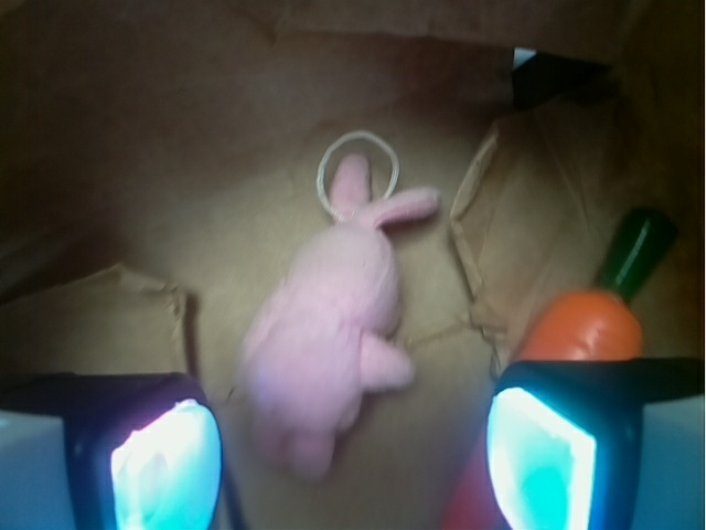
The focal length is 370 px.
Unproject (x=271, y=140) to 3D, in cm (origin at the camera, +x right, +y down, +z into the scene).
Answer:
(-2.3, -4.7, 13.2)

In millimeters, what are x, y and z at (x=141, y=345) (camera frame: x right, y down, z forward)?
(-69, 27, 127)

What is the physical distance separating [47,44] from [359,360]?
113mm

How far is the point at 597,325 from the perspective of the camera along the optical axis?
102 millimetres

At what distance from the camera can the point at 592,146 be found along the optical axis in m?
0.119

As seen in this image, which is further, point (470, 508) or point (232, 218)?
point (232, 218)

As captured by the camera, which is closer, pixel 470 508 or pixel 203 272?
pixel 470 508

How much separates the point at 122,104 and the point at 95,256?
57 millimetres

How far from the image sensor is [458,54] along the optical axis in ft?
0.401

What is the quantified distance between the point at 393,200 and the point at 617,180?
7.9 cm

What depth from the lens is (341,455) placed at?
122 mm

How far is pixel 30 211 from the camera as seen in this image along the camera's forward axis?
0.117 meters

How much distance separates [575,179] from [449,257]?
5.4cm

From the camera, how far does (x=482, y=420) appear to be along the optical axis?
0.123 m

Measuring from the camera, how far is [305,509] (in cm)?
11.9

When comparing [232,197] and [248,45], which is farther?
[232,197]

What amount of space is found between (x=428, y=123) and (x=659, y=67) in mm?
73

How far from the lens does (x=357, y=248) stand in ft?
0.349

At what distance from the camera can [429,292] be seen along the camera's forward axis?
13.0 cm

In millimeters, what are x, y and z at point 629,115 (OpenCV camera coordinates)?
(90, -48, 103)

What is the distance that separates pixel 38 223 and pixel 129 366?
0.060 meters
